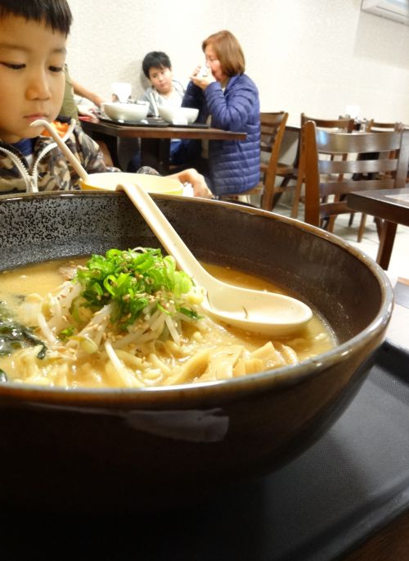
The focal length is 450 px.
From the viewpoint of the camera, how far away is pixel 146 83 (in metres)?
5.32

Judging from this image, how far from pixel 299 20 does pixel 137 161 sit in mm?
3821

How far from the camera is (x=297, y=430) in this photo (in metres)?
0.36

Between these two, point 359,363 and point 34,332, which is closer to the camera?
point 359,363

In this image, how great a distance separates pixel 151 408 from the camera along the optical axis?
0.90 ft

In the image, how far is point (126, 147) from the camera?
4.45m

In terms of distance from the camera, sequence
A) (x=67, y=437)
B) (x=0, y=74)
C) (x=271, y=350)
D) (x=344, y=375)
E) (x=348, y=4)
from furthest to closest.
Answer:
(x=348, y=4) → (x=0, y=74) → (x=271, y=350) → (x=344, y=375) → (x=67, y=437)

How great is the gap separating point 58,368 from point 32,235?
0.37m

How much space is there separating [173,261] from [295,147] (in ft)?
20.0

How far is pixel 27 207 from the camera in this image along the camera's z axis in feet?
2.76

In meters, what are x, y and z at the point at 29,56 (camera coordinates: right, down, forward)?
(-0.45, -0.57, 1.15)

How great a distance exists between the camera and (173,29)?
17.4ft

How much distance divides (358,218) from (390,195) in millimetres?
4294

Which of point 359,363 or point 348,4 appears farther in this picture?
point 348,4

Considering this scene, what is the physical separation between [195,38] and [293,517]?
5.99 m

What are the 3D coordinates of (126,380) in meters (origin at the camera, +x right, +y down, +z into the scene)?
(-0.10, 0.13, 0.56)

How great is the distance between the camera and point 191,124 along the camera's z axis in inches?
144

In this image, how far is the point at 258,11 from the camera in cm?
579

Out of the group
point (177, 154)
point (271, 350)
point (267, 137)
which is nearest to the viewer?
point (271, 350)

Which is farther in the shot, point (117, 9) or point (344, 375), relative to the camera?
point (117, 9)

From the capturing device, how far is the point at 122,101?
151 inches

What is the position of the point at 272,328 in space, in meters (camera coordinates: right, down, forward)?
(0.11, 0.08, 0.71)

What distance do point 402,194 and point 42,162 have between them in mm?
1483
